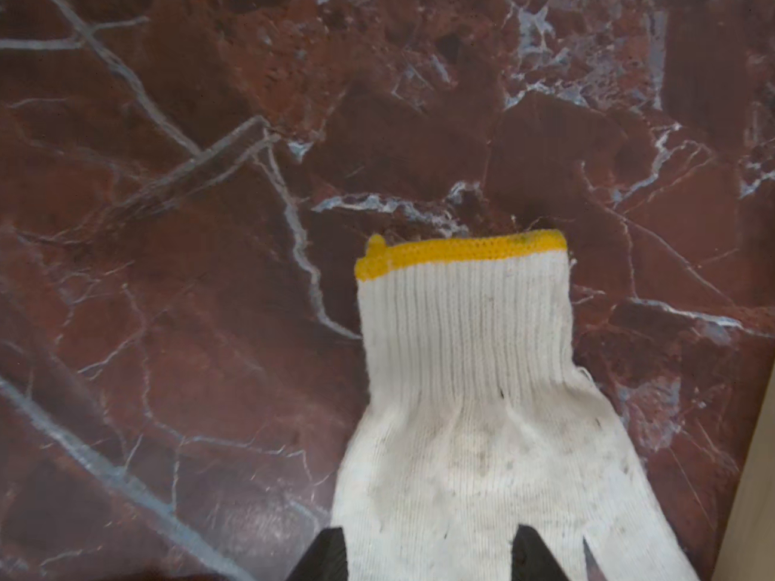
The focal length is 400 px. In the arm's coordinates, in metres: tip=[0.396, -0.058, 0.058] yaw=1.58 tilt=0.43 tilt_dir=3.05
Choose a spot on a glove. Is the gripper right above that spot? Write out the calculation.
Glove: at (490, 444)
Spot straight below the gripper: (420, 472)
Gap right in the image ≈ 0.024 m
Gap up in the image ≈ 0.010 m
Image right, in the arm's axes = (cos(yaw), sin(yaw)) = (cos(1.58), sin(1.58)) = (-0.009, 1.000)
Image up, in the arm's axes = (-sin(yaw), cos(yaw)) = (-1.000, -0.009)
Move = gap right × image right + gap up × image up = 0.024 × (-0.009, 1.000) + 0.010 × (-1.000, -0.009) = (-0.010, 0.024) m
Target = tip + move = (0.396, -0.058) + (-0.010, 0.024) = (0.386, -0.034) m
Length of the move = √((-0.010)² + 0.024²) = 0.026 m
Lined up (within 0.02 m)? 0.026 ≥ 0.02, so no
